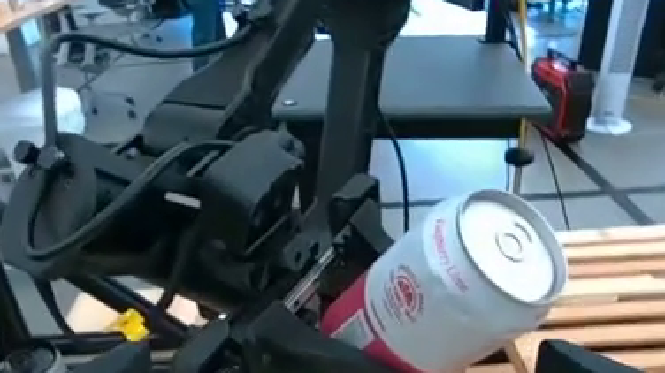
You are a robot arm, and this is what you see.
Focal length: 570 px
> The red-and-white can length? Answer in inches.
3.7 in
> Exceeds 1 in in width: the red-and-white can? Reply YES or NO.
YES
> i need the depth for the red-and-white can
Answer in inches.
8.8 in
